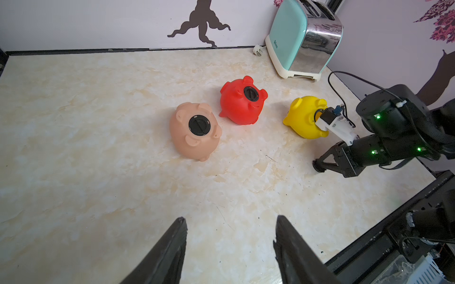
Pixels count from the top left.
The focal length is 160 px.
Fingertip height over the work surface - 25.1cm.
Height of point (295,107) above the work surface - 6.6cm.
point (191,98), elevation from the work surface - 0.0cm.
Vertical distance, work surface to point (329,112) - 12.3cm.
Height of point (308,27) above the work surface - 16.9cm.
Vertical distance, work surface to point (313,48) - 11.9cm.
